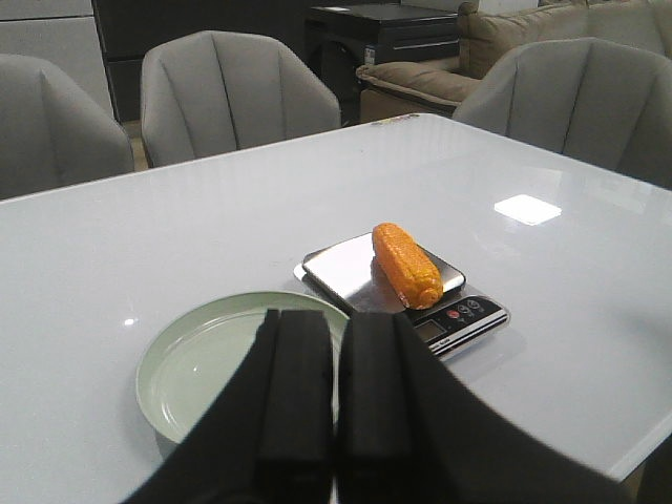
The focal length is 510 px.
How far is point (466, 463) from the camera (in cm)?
6.4
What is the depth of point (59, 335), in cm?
51.8
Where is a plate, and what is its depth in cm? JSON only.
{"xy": [194, 356], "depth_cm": 47.5}
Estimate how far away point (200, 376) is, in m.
0.453
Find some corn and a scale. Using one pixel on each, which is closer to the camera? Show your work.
Corn: pixel (414, 277), depth ≈ 47.9 cm
Scale: pixel (343, 270), depth ≈ 55.4 cm
Compare the depths: 47.9 < 55.4
Closer: corn
